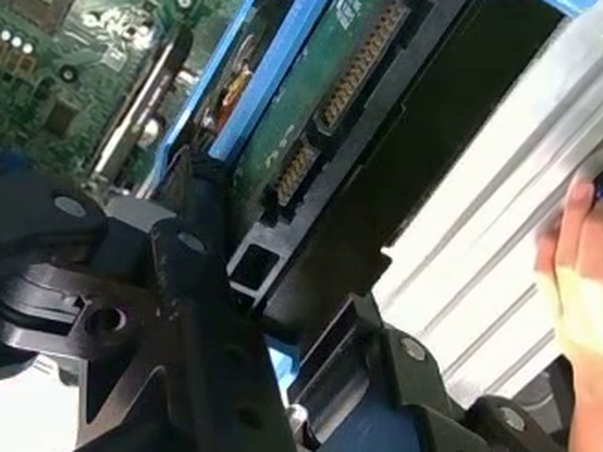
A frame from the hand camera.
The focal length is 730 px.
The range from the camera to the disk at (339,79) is 0.128 metres.
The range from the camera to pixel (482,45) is 0.122 metres.
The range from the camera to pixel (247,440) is 0.076 metres.
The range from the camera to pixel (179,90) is 0.447 metres.
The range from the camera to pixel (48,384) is 0.574 metres.
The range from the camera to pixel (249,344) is 0.094 metres.
